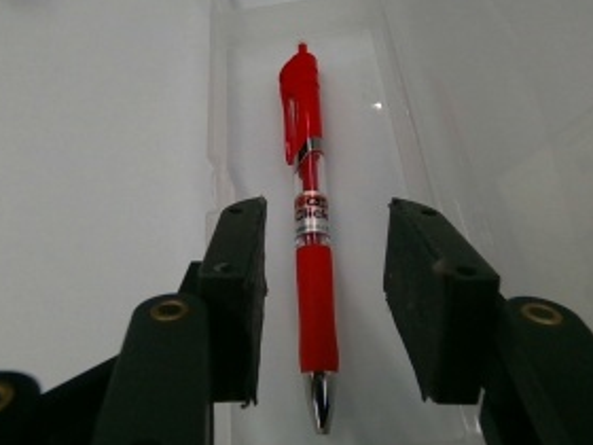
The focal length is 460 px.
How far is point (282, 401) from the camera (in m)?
0.139
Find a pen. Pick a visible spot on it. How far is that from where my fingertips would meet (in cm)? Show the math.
Where the fingertips would meet: at (317, 227), depth ≈ 11.2 cm
Pen: at (299, 77), depth ≈ 18.5 cm
Ahead = object depth - fingertip depth = 18.5 - 11.2 = 7.3 cm
Right of the fingertips ≈ -0.1 cm
Down from the fingertips ≈ -5.6 cm
Distance = √(ahead² + right² + down²) = √(7.3² + (-0.1)² + (-5.6)²) = 9.2 cm
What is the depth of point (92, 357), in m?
0.153
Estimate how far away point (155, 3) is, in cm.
23.8
